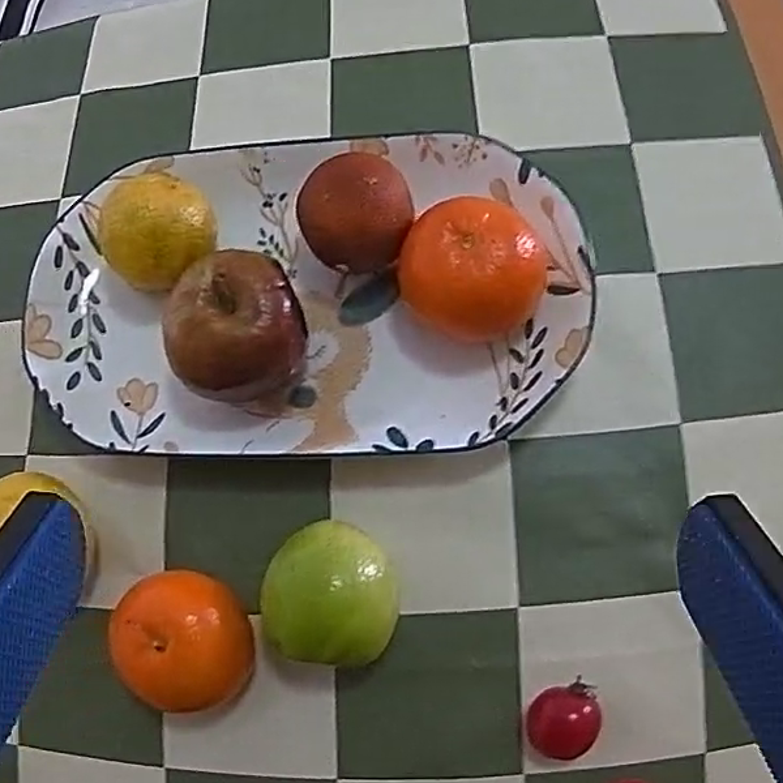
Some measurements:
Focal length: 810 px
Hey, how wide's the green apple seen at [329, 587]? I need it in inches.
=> approx. 2 inches
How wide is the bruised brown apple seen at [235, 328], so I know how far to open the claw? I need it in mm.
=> approx. 58 millimetres
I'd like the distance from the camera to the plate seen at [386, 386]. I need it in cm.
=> approx. 35 centimetres
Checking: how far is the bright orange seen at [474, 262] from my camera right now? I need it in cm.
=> approx. 32 centimetres
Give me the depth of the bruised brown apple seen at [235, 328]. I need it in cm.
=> approx. 32 centimetres
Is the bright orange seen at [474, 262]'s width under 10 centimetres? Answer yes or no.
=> yes
